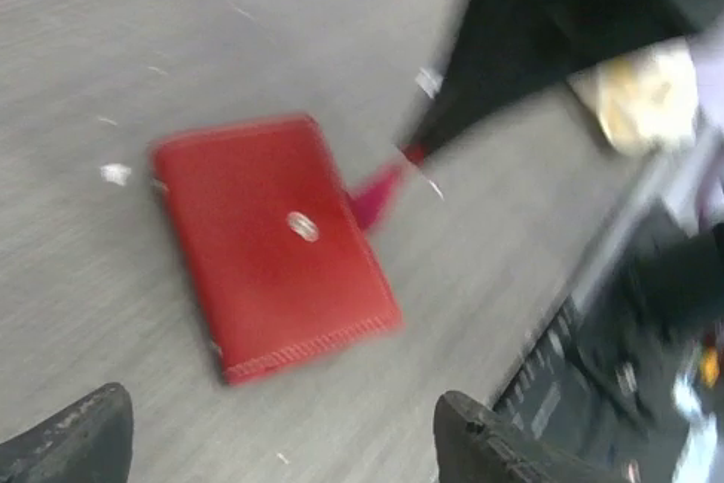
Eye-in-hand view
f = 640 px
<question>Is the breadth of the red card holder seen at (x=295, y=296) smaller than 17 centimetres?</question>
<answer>yes</answer>
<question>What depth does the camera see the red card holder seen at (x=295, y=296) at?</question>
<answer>255 millimetres</answer>
